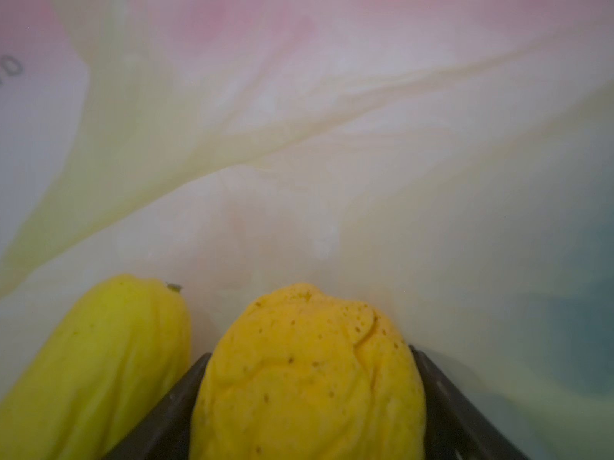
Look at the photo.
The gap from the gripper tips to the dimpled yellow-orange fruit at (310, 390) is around 2.6 cm.
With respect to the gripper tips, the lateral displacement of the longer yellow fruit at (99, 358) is 6.9 cm to the left.
